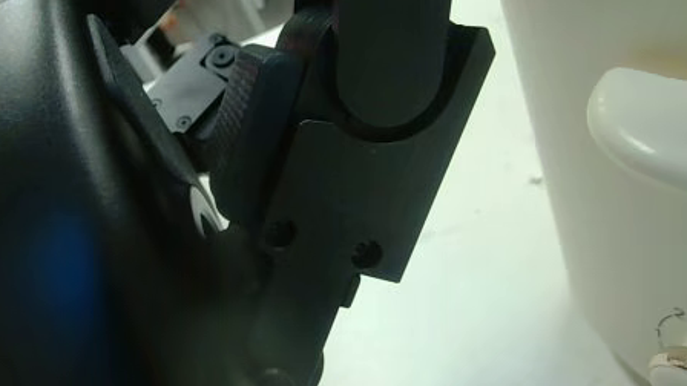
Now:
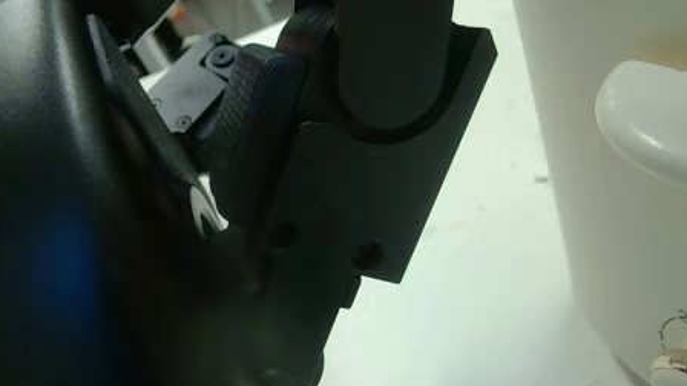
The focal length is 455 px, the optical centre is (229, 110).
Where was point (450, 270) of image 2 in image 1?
[448, 273]
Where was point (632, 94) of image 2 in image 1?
[622, 100]
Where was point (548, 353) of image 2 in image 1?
[548, 353]
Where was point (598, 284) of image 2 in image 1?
[595, 283]
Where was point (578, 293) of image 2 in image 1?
[576, 293]
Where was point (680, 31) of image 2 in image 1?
[666, 38]
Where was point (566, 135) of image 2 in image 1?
[559, 139]
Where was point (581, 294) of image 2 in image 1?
[579, 294]
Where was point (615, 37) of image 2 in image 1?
[604, 44]
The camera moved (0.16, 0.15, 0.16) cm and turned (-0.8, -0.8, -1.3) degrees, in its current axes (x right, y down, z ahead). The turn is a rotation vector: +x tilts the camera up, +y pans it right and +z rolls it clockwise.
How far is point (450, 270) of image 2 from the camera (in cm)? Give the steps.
Same point in image 1: (448, 273)
Lens distortion: small
Corrected for the turn = (448, 273) rotated by (0.8, 0.8, 1.3) degrees = (451, 272)
Parallax in y = 272 - 270 = 2 px, too small to triangulate
Depth by eye: about 21.4 cm
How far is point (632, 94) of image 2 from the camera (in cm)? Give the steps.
Same point in image 1: (622, 100)
Lens distortion: small
Corrected for the turn = (622, 100) rotated by (0.8, 0.8, 1.3) degrees = (634, 103)
Parallax in y = 103 - 94 = 9 px, too small to triangulate
Depth by eye: about 7.7 cm
